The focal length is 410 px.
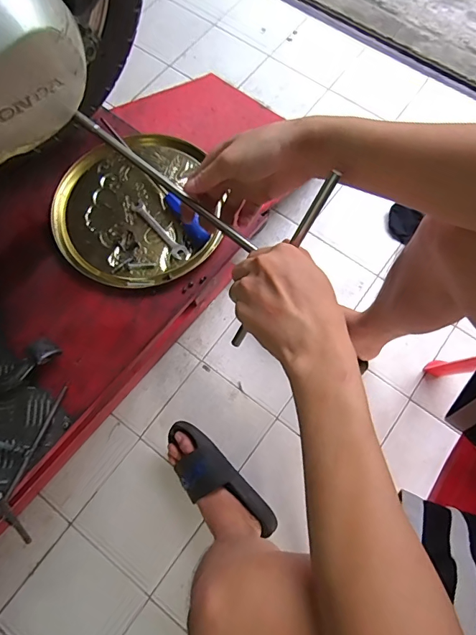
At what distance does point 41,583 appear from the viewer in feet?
2.486

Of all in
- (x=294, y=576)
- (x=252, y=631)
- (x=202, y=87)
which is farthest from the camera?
(x=202, y=87)

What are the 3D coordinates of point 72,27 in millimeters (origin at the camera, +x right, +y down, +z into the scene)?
(-149, -261, 371)

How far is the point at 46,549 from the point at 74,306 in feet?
1.700

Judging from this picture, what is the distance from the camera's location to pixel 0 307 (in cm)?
59.2

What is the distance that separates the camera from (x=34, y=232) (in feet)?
2.031

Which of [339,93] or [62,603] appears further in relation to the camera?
[339,93]

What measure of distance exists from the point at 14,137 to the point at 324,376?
0.347m

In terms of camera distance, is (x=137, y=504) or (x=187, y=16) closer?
(x=137, y=504)

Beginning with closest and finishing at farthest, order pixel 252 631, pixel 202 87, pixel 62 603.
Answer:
pixel 252 631
pixel 62 603
pixel 202 87

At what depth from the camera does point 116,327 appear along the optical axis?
559mm

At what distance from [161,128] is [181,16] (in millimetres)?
513

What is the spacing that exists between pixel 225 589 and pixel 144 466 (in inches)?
22.29

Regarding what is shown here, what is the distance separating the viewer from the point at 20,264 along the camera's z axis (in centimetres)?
61.1

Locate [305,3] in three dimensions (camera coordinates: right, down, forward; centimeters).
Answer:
(20.5, -95.4, 124.6)

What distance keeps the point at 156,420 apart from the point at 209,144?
63.2 cm

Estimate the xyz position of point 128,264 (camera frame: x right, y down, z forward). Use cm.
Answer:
(-15.7, -7.6, 58.9)

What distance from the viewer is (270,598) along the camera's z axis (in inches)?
10.85

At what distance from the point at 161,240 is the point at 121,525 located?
0.559 m

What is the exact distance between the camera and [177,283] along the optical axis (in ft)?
1.911

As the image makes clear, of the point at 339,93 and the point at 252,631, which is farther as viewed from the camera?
the point at 339,93

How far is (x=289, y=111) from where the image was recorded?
3.618 feet

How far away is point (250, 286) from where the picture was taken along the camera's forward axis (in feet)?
1.091
